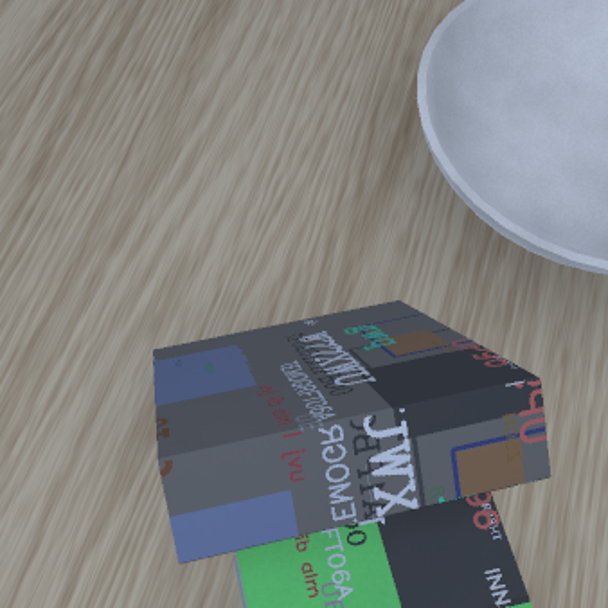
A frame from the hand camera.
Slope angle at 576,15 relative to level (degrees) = 54
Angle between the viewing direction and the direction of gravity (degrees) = 25
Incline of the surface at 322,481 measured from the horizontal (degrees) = 37
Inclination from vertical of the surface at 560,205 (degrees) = 90
